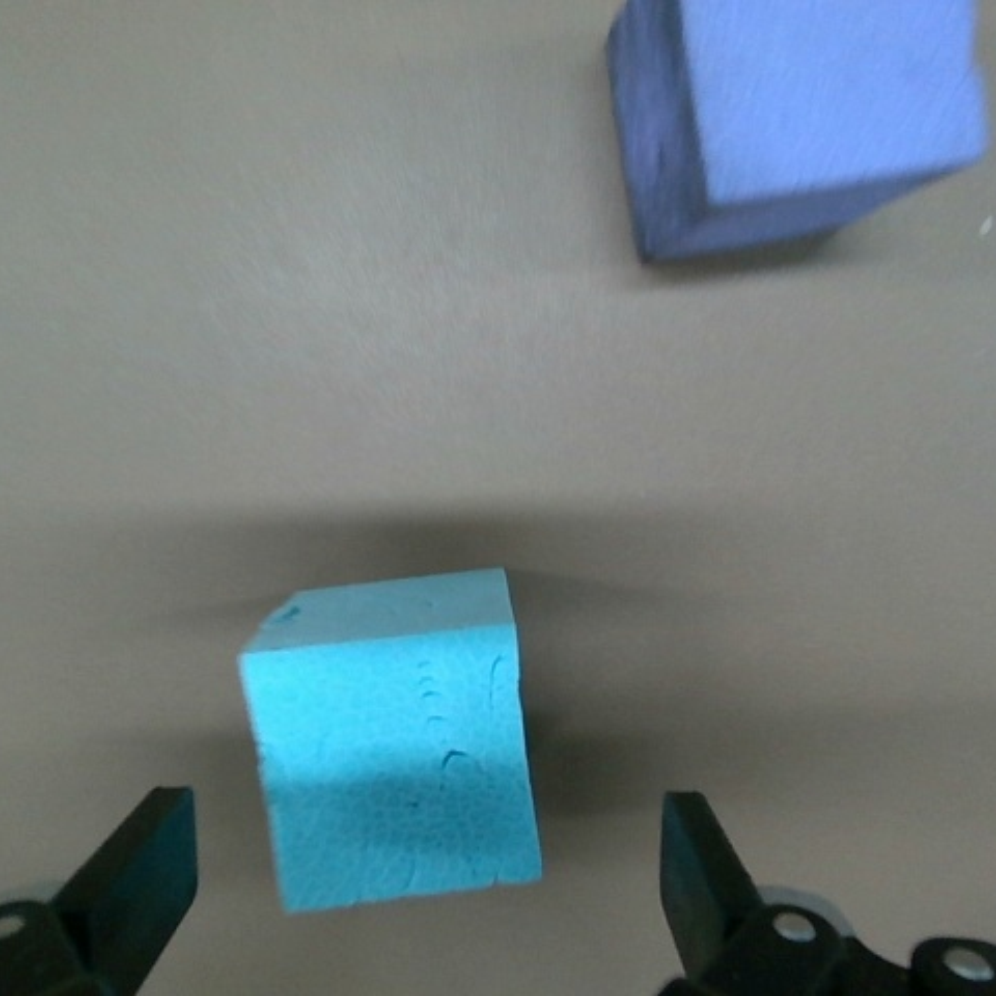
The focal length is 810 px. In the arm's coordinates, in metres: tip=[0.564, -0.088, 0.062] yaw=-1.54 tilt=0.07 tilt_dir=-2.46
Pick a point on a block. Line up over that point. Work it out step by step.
Block: at (380, 685)
Where the gripper would land: (431, 792)
Error right in the picture ≈ -0.010 m
Error up in the picture ≈ 0.024 m
Picture right, in the arm's axes = (cos(yaw), sin(yaw)) = (cos(-1.54), sin(-1.54)) = (0.031, -1.000)
Picture up, in the arm's axes = (-sin(yaw), cos(yaw)) = (1.000, 0.031)
Move = error right × picture right + error up × picture up = -0.010 × (0.031, -1.000) + 0.024 × (1.000, 0.031) = (0.024, 0.011) m
New position = tip + move = (0.564, -0.088) + (0.024, 0.011) = (0.588, -0.077) m
Length of the move = √(0.024² + 0.011²) = 0.026 m
Lined up already (within 0.02 m)? 0.026 ≥ 0.02, so no
